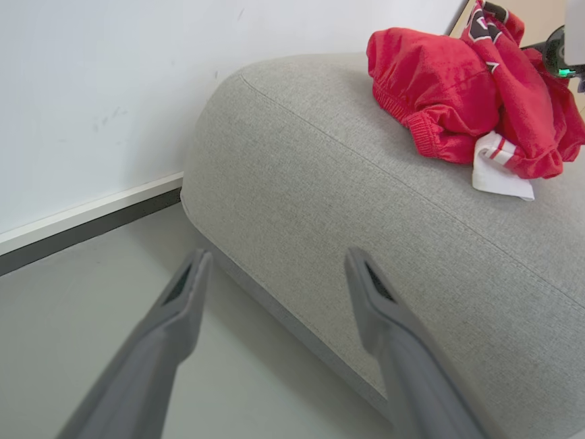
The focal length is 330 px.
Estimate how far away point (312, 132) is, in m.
0.351
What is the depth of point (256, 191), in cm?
38.8
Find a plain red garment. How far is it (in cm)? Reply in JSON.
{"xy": [465, 87], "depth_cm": 30.2}
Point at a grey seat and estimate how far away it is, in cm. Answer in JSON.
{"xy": [516, 273], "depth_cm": 28.1}
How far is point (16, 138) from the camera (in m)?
0.370
